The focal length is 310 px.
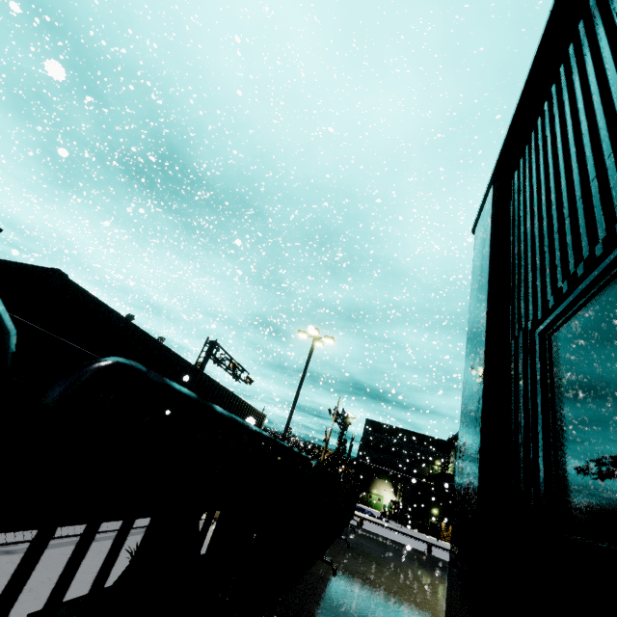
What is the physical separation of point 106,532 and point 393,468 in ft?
201

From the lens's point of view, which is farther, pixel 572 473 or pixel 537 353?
pixel 537 353

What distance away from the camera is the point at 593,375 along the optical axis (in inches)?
74.0

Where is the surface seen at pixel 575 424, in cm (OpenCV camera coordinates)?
(171, 74, 198)

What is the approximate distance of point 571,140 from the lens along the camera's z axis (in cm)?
248

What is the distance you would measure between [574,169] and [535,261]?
0.77 m

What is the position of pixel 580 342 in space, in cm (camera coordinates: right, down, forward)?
(183, 23, 207)

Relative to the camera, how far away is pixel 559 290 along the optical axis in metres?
2.22

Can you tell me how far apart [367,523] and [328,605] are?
32.3 m

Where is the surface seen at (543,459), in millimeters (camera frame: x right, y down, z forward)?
(1617, 1039, 2125)

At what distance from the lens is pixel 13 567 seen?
452cm

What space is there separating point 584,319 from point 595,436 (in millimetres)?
760

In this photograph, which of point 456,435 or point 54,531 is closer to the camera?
point 54,531

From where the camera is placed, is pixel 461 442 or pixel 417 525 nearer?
pixel 461 442

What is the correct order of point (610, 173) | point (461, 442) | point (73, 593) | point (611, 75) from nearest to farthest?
point (610, 173)
point (611, 75)
point (461, 442)
point (73, 593)

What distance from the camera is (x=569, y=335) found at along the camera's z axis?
2236 mm

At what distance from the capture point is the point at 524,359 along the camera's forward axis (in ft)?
8.61

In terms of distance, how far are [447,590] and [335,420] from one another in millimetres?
31743

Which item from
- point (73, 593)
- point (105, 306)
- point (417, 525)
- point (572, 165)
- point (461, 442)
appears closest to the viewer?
point (572, 165)

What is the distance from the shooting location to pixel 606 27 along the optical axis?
2223mm

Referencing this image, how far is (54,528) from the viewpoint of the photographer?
19.1 inches

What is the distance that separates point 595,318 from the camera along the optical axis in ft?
6.44

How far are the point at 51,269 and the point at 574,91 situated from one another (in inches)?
304
